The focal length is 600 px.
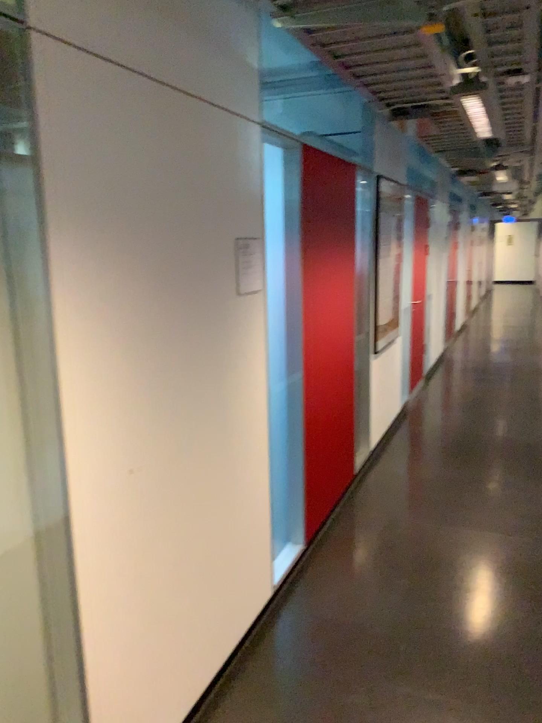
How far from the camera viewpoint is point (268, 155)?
2.53 m

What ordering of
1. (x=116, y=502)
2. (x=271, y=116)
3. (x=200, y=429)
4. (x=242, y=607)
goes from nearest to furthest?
(x=116, y=502), (x=200, y=429), (x=242, y=607), (x=271, y=116)

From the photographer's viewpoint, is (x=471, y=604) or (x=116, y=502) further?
(x=471, y=604)

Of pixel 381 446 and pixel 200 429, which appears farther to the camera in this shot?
pixel 381 446

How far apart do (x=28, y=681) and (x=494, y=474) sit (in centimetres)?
353

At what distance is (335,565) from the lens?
3.15m

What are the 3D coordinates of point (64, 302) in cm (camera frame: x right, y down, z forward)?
(-49, -12, 142)

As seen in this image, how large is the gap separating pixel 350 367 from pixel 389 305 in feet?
3.96

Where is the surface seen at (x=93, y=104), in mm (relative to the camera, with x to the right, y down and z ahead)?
(-429, -605, 1454)

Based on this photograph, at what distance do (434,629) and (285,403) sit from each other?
118 centimetres

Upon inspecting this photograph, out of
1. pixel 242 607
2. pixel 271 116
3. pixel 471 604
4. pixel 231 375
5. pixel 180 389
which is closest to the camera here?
pixel 180 389

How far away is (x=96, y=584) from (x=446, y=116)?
2.77 metres

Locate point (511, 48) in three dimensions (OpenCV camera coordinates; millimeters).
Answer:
(838, -1061, 2080)

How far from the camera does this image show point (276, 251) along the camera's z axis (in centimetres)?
264

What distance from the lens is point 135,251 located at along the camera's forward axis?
5.43 ft

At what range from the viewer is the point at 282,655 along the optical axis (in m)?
2.46

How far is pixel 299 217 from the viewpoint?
2867mm

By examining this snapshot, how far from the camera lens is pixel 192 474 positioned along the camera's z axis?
2012 millimetres

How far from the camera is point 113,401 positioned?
1.60m

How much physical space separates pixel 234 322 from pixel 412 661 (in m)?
1.54

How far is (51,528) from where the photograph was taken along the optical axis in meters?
1.52

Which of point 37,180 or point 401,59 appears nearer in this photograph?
point 37,180

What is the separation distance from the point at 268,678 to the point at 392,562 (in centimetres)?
107
